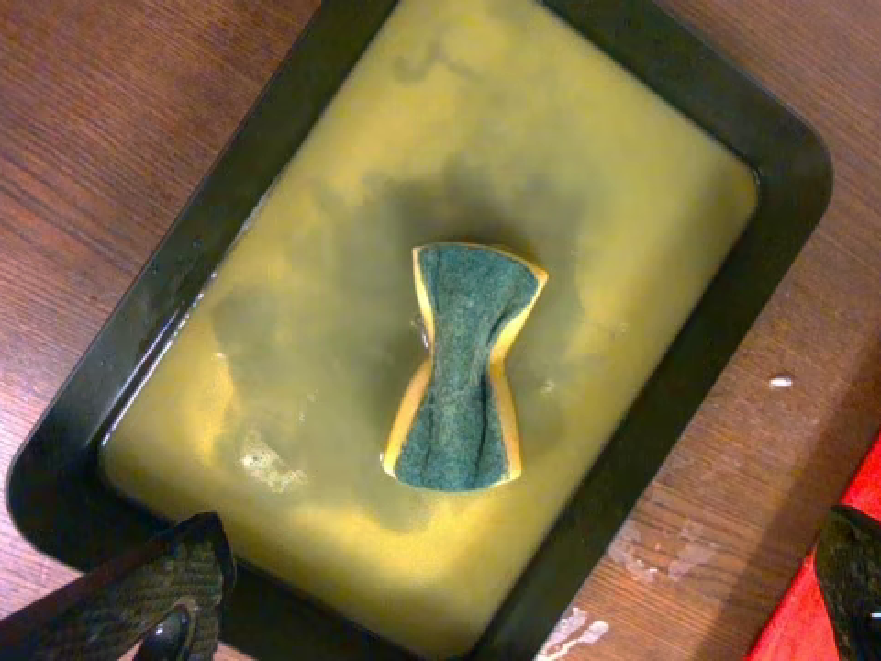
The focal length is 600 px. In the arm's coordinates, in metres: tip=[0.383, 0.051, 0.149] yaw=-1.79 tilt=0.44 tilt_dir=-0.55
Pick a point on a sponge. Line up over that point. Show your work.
Sponge: pixel (450, 452)
Going straight down, the gripper lands at: (473, 408)
Offset right in the picture ≈ -0.009 m
Offset up in the picture ≈ -0.016 m
Picture right, in the arm's axes = (cos(yaw), sin(yaw)) = (cos(-1.79), sin(-1.79)) = (-0.217, -0.976)
Picture up, in the arm's axes = (-sin(yaw), cos(yaw)) = (0.976, -0.217)
Move = offset right × picture right + offset up × picture up = -0.009 × (-0.217, -0.976) + (-0.016) × (0.976, -0.217) = (-0.014, 0.012) m
Goal = tip + move = (0.383, 0.051) + (-0.014, 0.012) = (0.369, 0.063) m
Length of the move = √((-0.014)² + 0.012²) = 0.018 m
Already lined up (within 0.02 m)? 0.018 < 0.02, so yes
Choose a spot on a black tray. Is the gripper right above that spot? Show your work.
Black tray: pixel (76, 520)
Going straight down, the gripper lands at: (473, 408)
Offset right in the picture ≈ -0.138 m
Offset up in the picture ≈ -0.038 m
Picture right, in the arm's axes = (cos(yaw), sin(yaw)) = (cos(-1.79), sin(-1.79)) = (-0.217, -0.976)
Picture up, in the arm's axes = (-sin(yaw), cos(yaw)) = (0.976, -0.217)
Move = offset right × picture right + offset up × picture up = -0.138 × (-0.217, -0.976) + (-0.038) × (0.976, -0.217) = (-0.007, 0.143) m
Goal = tip + move = (0.383, 0.051) + (-0.007, 0.143) = (0.376, 0.194) m
Length of the move = √((-0.007)² + 0.143²) = 0.143 m
Lined up (within 0.02 m)? 0.143 ≥ 0.02, so no
